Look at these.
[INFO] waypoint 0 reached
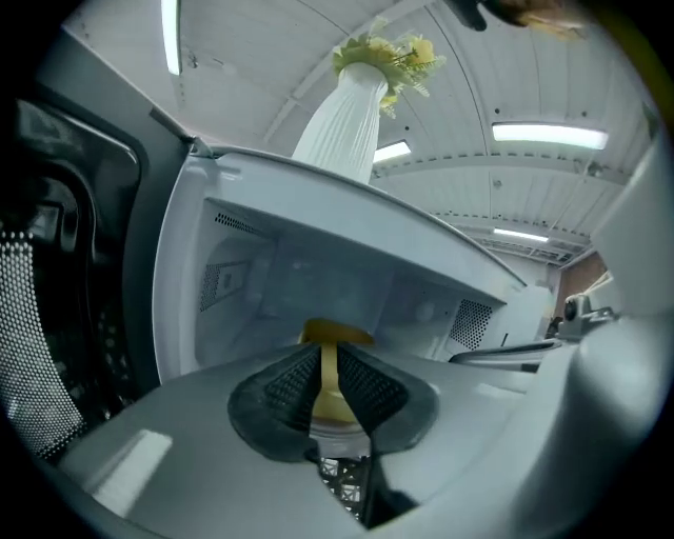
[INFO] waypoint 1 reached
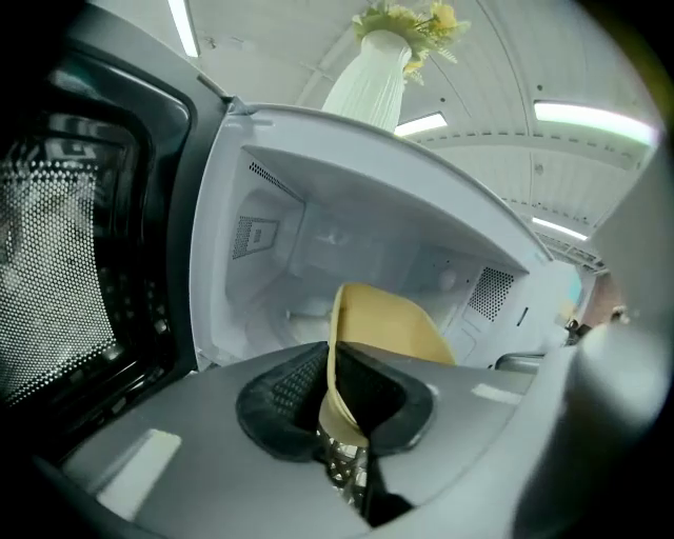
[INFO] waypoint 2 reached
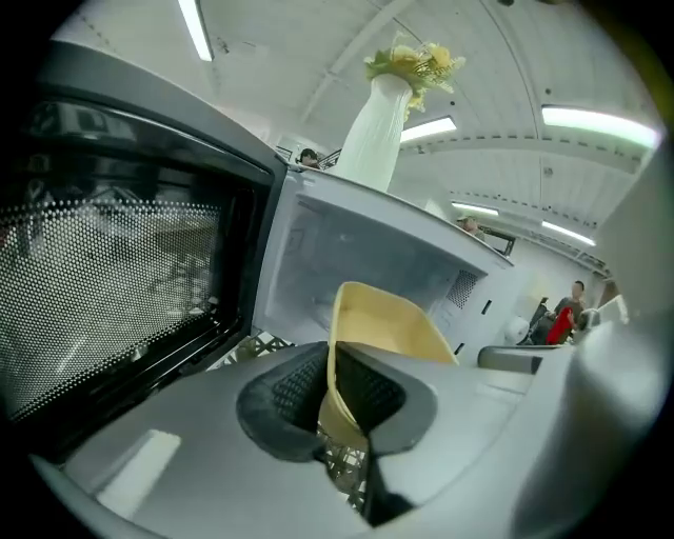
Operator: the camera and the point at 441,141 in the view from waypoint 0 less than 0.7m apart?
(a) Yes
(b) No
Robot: b
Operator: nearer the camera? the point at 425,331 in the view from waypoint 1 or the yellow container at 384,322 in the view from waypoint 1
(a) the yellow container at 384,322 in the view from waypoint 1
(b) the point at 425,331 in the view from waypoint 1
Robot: b
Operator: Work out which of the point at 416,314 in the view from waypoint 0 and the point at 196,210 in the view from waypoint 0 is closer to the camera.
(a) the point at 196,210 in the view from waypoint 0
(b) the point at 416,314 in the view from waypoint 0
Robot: a
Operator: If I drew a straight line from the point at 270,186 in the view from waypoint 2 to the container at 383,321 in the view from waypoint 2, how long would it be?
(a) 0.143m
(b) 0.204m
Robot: b
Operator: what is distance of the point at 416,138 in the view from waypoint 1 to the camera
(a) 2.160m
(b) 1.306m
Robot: a
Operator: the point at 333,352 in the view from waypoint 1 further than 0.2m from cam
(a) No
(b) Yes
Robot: a
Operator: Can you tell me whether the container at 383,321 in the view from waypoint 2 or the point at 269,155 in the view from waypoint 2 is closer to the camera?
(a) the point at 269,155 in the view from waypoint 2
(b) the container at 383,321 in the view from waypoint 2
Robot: a
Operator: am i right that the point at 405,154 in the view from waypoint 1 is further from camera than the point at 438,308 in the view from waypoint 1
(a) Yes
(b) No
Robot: b
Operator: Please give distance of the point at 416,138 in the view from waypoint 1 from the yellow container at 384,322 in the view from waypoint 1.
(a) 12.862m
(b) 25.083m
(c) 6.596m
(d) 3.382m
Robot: d
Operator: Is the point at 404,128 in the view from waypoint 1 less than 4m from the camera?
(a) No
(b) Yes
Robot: b
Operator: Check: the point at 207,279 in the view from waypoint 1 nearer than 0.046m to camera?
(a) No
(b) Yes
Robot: a
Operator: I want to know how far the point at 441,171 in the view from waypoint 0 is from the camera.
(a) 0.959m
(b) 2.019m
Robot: b
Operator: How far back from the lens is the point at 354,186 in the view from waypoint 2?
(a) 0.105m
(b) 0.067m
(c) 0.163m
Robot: c
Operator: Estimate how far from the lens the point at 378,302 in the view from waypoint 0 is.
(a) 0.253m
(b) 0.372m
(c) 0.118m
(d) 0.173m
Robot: b
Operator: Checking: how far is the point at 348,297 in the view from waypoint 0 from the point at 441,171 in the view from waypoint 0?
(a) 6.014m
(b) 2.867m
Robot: b
